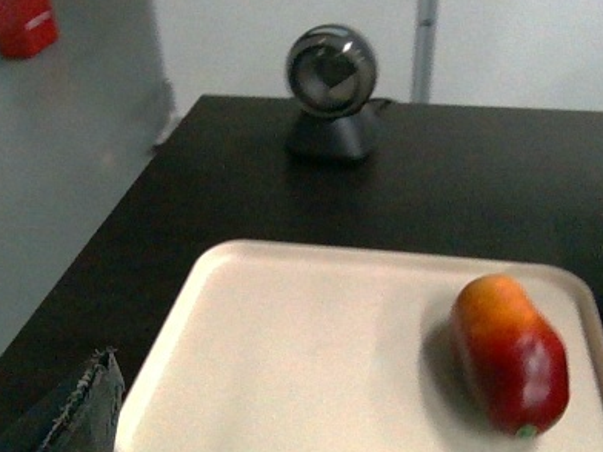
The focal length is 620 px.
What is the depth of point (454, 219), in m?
0.560
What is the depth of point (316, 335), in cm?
44.5
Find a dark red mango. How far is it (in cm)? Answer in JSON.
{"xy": [513, 351], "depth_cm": 35.3}
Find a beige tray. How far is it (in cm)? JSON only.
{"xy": [299, 385], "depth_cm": 41.0}
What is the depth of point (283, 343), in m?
0.440
